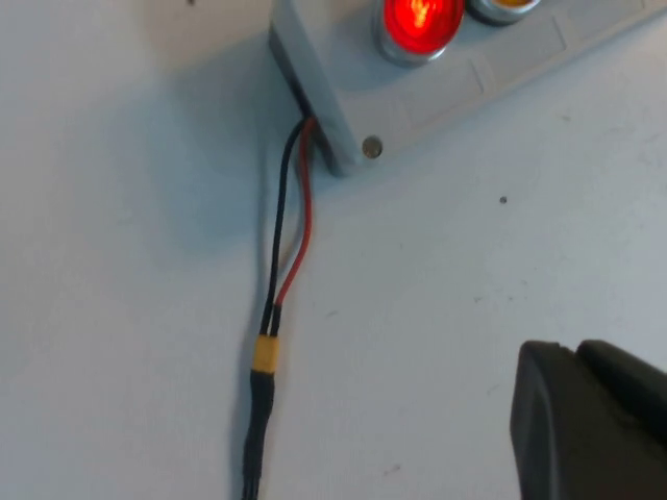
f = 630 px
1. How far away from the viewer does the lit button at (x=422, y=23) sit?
approx. 19.5 cm
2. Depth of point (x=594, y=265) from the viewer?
approx. 29.3 cm
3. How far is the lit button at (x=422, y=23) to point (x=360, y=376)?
approx. 15.3 cm
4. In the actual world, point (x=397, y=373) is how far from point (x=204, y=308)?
approx. 9.0 cm
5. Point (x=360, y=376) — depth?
approx. 28.3 cm
